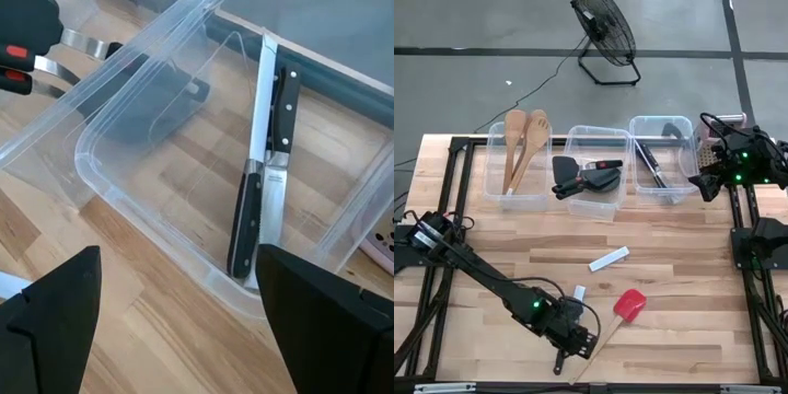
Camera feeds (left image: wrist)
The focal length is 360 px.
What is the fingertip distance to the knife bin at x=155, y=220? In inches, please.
4.8 in

